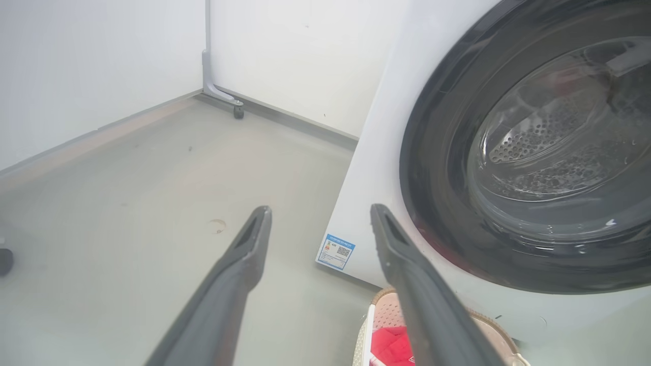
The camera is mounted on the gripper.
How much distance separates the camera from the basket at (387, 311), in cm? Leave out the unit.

49.9

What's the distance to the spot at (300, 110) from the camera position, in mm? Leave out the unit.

1156

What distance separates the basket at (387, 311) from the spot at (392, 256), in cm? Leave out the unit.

47.6

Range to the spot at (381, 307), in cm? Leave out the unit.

48.9

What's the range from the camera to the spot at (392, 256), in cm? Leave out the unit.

8.5

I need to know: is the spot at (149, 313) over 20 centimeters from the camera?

Yes.

